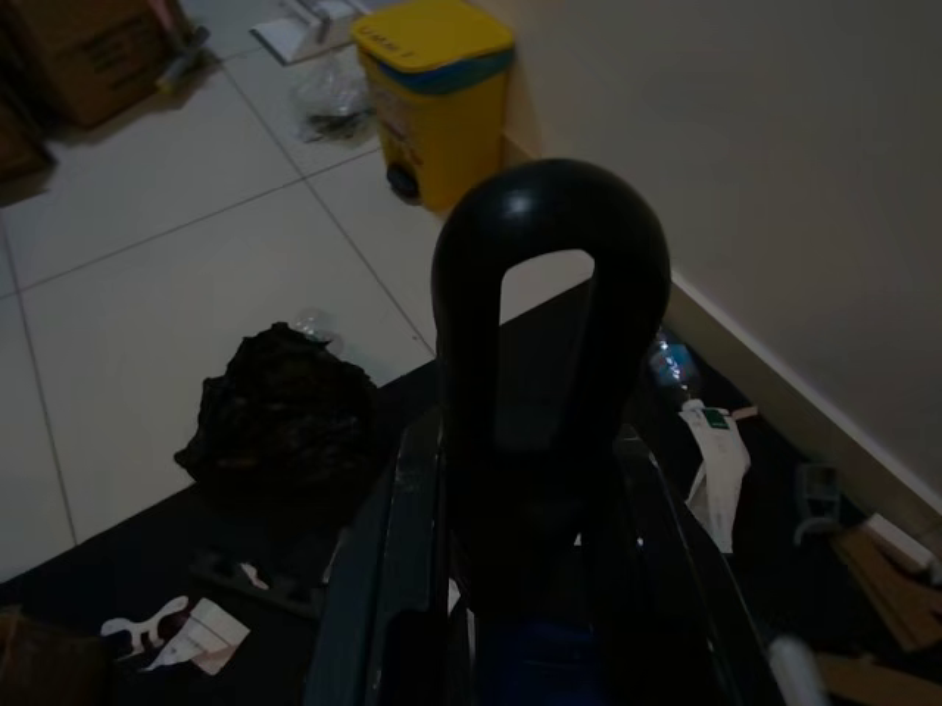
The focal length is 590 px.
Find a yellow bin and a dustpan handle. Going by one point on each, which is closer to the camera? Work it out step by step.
Yellow bin: pixel (436, 58), depth ≈ 81.8 cm
Dustpan handle: pixel (545, 206), depth ≈ 6.2 cm
Comparison: 6.2 < 81.8
Closer to the camera: dustpan handle
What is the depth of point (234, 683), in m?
0.60
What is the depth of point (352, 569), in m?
0.07
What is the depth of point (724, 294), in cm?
75.7
